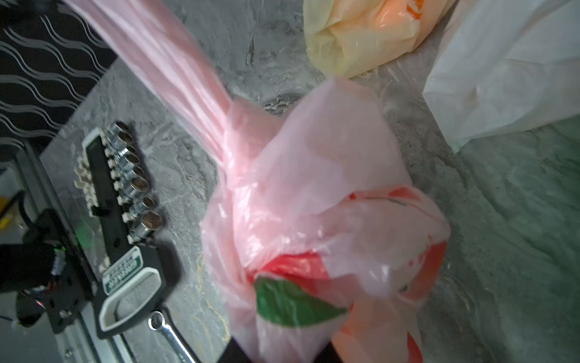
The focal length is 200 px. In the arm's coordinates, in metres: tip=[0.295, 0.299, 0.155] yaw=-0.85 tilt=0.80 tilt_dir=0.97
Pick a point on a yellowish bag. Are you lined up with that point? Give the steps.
Yellowish bag: pixel (357, 33)
Where the gripper would land, going straight down: (314, 265)
Error right in the image ~ 0.065 m
Error up in the image ~ 0.241 m
Image right, in the arm's axes = (cos(yaw), sin(yaw)) = (cos(-0.85), sin(-0.85)) = (0.660, -0.751)
Image up, in the arm's axes = (-sin(yaw), cos(yaw)) = (0.751, 0.660)
Move = error right * image right + error up * image up = 0.065 * (0.660, -0.751) + 0.241 * (0.751, 0.660) = (0.224, 0.110) m
Target = tip + move = (0.295, 0.299) + (0.224, 0.110) = (0.519, 0.409) m
Distance to move = sqrt(0.224**2 + 0.110**2) = 0.250 m
Lined up (within 0.02 m)? 0.250 >= 0.02, so no
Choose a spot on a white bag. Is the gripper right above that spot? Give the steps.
White bag: pixel (502, 85)
Where the gripper would land, going straight down: (314, 265)
Error right in the image ~ 0.163 m
Error up in the image ~ 0.136 m
Image right, in the arm's axes = (cos(yaw), sin(yaw)) = (cos(-0.85), sin(-0.85)) = (0.660, -0.751)
Image up, in the arm's axes = (-sin(yaw), cos(yaw)) = (0.751, 0.660)
Move = error right * image right + error up * image up = 0.163 * (0.660, -0.751) + 0.136 * (0.751, 0.660) = (0.210, -0.033) m
Target = tip + move = (0.295, 0.299) + (0.210, -0.033) = (0.505, 0.266) m
Distance to move = sqrt(0.210**2 + (-0.033)**2) = 0.213 m
Lined up (within 0.02 m)? 0.213 >= 0.02, so no
